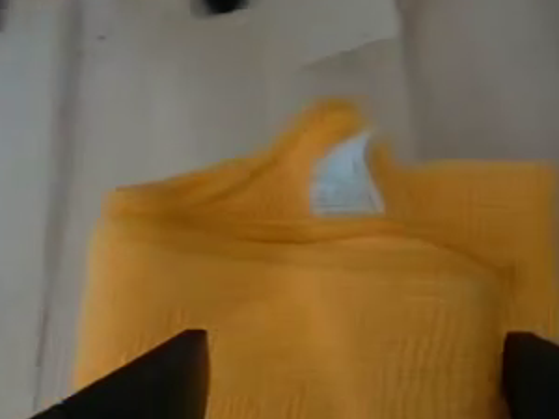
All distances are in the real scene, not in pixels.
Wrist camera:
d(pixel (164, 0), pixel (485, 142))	15 centimeters.
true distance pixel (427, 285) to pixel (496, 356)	2 centimeters.
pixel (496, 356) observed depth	11 centimeters.
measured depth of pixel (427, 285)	12 centimeters.
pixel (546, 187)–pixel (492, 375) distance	5 centimeters.
